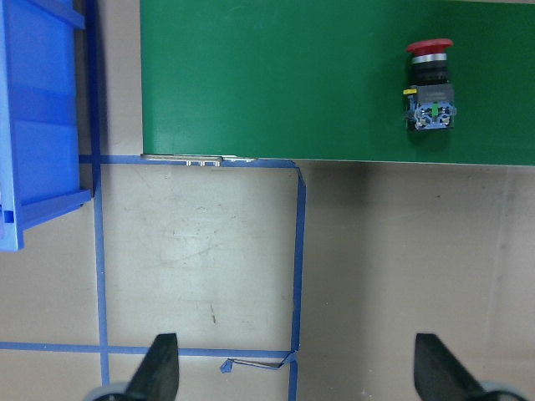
With depth held fixed, what translation aligns the gripper with the red-capped button? Use centimetres. Use signs: + is right and down.
(12.9, -17.4)
From this vantage point, how far off is the red-capped button? Use centimetres.
34.3
